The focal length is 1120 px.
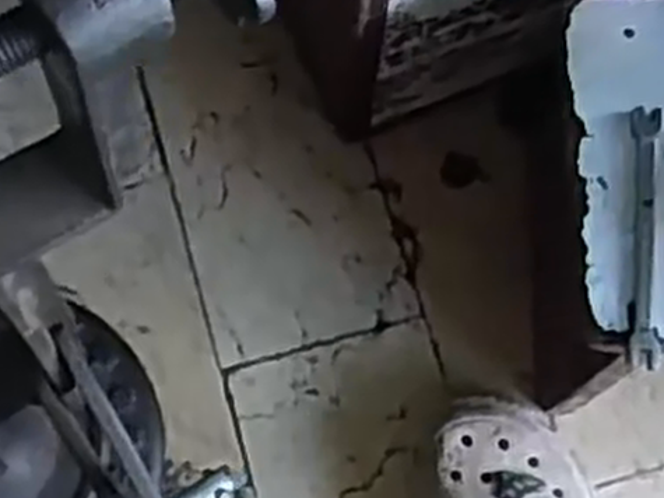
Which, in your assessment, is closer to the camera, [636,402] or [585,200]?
[585,200]

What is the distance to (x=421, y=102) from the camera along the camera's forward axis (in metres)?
0.81

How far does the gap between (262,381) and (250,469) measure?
6.0 centimetres

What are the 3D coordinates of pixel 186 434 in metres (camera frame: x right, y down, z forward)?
(-0.099, 0.126, 0.769)

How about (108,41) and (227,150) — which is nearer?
(108,41)

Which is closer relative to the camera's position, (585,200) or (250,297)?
(585,200)

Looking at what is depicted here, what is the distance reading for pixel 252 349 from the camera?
788mm

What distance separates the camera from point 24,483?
73.2 centimetres

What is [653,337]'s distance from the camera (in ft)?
1.81

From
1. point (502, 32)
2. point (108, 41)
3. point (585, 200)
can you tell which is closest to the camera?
point (108, 41)

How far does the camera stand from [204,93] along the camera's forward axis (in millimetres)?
837

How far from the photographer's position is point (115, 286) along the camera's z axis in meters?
0.81

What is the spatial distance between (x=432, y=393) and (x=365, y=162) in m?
0.18

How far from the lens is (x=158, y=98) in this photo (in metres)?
0.83

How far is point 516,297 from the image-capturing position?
0.80m

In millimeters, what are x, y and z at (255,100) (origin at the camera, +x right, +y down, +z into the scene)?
(-58, -112, 839)

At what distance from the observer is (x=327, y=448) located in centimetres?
77.2

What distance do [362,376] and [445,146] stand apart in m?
0.18

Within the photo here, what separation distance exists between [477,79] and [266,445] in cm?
29.9

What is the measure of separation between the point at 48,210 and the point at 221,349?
35.8 cm

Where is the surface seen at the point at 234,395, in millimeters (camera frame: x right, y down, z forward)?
(-68, 101, 780)

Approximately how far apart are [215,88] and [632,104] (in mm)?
352

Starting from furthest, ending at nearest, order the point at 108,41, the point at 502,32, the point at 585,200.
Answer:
the point at 502,32, the point at 585,200, the point at 108,41
